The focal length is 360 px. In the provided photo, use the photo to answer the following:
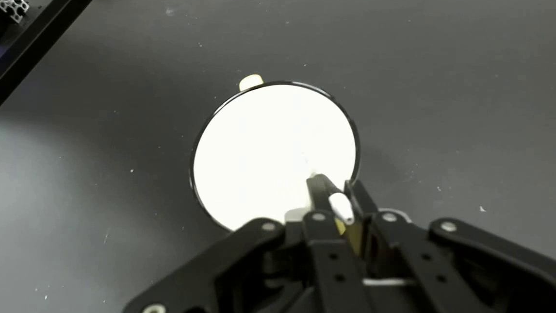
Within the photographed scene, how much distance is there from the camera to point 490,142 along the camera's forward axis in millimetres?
258

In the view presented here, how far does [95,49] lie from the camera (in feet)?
1.305

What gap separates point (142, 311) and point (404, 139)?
0.771ft

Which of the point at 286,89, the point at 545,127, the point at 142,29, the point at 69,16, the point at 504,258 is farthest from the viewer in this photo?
the point at 69,16

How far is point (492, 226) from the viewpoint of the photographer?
9.22 inches

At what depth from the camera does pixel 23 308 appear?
280mm

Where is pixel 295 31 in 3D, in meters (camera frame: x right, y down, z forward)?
(0.017, -0.120, 0.344)

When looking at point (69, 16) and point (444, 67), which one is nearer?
point (444, 67)

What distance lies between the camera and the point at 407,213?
0.249m

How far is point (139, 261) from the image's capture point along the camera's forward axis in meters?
0.276

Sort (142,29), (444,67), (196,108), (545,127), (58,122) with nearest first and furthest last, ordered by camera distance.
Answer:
(545,127) < (444,67) < (196,108) < (58,122) < (142,29)

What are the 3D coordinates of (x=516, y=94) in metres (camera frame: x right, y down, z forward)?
(0.178, -0.046, 0.269)

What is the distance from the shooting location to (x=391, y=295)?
92 millimetres

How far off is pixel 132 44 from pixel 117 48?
0.057ft

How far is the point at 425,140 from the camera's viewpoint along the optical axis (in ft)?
0.882

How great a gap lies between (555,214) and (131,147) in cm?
32.9

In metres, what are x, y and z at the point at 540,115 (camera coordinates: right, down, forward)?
(0.188, -0.029, 0.258)

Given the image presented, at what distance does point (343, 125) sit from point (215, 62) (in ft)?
0.650

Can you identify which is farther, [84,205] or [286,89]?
[84,205]

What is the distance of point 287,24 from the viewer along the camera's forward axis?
34.9 centimetres

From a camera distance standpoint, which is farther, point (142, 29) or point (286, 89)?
point (142, 29)

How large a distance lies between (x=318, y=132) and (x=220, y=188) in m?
0.062

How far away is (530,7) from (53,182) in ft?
1.456
